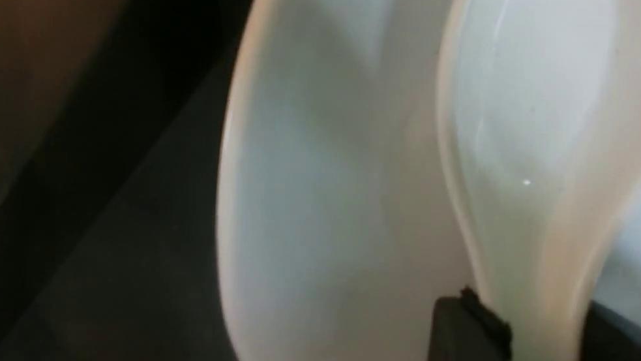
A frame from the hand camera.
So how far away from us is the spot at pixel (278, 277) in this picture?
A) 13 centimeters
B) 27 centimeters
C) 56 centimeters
A
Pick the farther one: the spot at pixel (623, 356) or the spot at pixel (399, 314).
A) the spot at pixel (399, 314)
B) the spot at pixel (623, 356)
A
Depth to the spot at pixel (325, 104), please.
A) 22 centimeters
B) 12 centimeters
B
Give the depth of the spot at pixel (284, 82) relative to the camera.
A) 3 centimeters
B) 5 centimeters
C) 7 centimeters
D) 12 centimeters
D
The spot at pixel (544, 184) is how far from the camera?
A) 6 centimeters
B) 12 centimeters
B
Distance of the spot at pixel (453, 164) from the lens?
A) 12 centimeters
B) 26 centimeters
A
